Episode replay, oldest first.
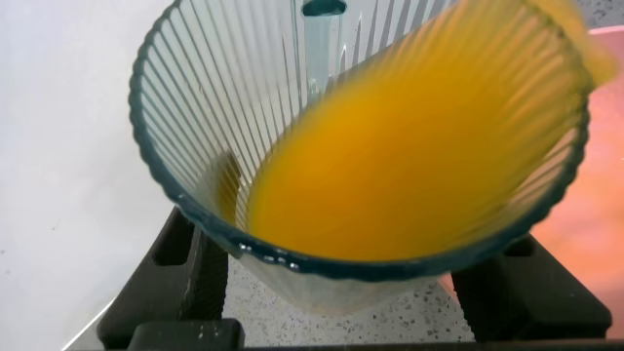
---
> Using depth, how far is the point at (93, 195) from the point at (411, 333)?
31.9 cm
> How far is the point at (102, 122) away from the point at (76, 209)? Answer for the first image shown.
11.1 cm
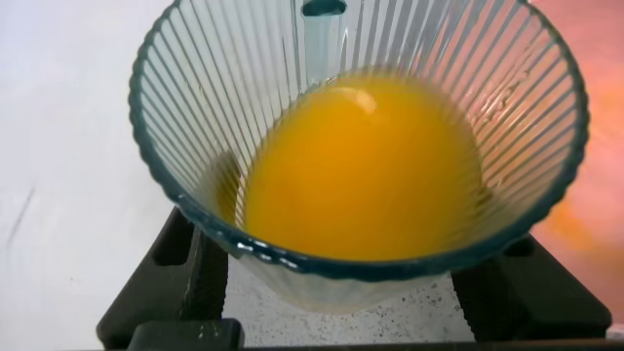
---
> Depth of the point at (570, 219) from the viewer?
16.8 cm
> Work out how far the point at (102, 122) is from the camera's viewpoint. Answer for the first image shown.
27.6 cm
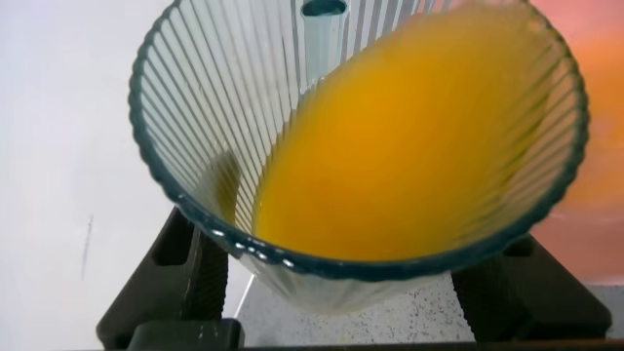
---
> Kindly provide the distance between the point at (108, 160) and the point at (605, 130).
37.6 cm
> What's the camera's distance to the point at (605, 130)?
15.2 cm
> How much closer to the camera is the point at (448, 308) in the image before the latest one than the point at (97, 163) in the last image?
10.0 cm
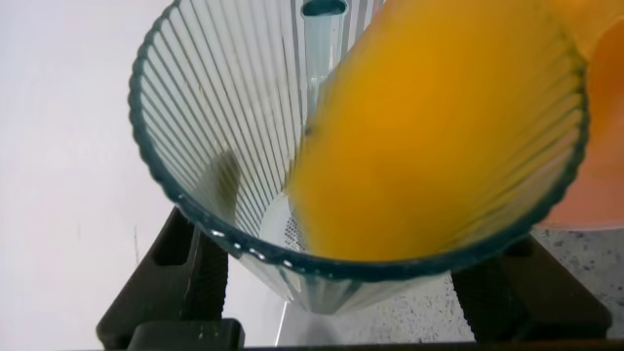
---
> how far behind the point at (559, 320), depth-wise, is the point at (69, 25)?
19.0 cm
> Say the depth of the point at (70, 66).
26.8 cm
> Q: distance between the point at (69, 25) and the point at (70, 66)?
3.4 cm
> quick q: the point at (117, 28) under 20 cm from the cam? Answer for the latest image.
no
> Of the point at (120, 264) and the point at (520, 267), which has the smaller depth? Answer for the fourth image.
the point at (520, 267)
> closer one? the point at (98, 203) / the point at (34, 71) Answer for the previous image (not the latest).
the point at (34, 71)
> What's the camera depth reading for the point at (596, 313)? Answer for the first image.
6.4 cm
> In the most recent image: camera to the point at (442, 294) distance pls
24.0 cm
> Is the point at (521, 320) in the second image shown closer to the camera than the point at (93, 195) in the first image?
yes
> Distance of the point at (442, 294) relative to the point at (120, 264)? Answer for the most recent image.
35.5 cm
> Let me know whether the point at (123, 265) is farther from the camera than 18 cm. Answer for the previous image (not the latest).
yes
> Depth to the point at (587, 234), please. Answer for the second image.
16.2 cm
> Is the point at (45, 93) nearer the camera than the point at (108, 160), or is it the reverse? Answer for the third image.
the point at (45, 93)
